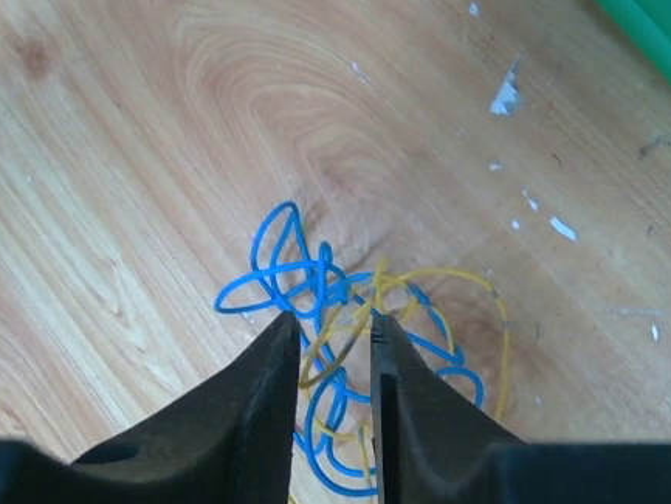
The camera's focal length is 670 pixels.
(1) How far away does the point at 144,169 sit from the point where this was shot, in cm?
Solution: Approx. 23.5 cm.
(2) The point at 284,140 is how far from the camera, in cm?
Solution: Approx. 21.8 cm.
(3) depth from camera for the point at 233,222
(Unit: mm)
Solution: Approx. 224 mm.
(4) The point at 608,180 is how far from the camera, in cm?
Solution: Approx. 18.5 cm.
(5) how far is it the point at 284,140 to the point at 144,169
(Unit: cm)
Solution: Approx. 5.3 cm.
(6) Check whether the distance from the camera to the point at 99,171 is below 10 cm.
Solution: Nope.
